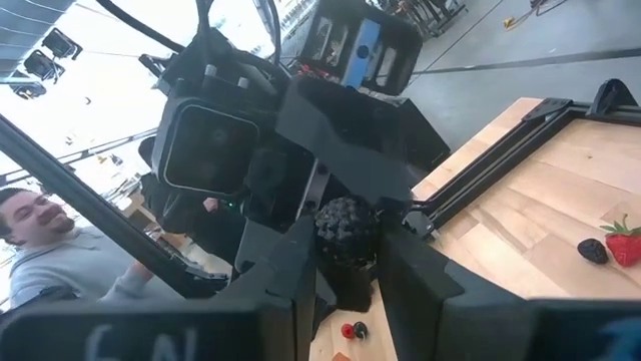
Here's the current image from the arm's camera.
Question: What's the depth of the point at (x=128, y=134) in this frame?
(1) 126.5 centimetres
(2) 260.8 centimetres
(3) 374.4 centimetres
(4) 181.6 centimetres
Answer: (3) 374.4 centimetres

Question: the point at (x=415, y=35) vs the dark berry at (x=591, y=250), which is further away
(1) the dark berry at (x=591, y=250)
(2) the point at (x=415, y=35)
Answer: (1) the dark berry at (x=591, y=250)

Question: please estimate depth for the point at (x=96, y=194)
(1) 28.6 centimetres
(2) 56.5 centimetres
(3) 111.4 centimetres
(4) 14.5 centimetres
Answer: (2) 56.5 centimetres

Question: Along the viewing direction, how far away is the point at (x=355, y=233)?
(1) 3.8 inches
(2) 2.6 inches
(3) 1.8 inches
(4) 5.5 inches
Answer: (1) 3.8 inches

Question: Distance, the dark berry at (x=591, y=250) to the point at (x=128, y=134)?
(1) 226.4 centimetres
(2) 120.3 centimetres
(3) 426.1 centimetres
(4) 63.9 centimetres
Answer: (3) 426.1 centimetres

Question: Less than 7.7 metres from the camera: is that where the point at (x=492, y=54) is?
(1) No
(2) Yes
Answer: (2) Yes

